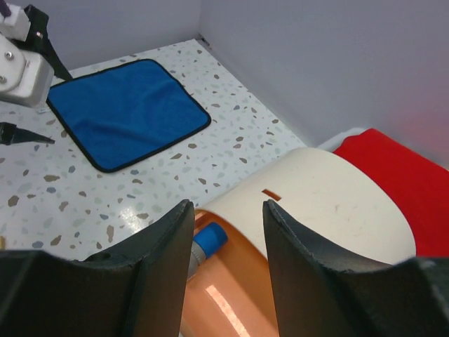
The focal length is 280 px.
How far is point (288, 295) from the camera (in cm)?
9.1
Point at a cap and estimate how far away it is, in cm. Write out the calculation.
Location: (211, 238)
Endpoints: (200, 247), (222, 229)
Apparent span = sqrt((222 - 200)**2 + (247 - 229)**2) = 28 px
Actual span ~ 3.0 cm
Depth = focal length * actual span / apparent span = 280 * 3.0 / 28 = 30.0 cm
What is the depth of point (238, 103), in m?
0.708
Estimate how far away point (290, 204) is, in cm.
26.9
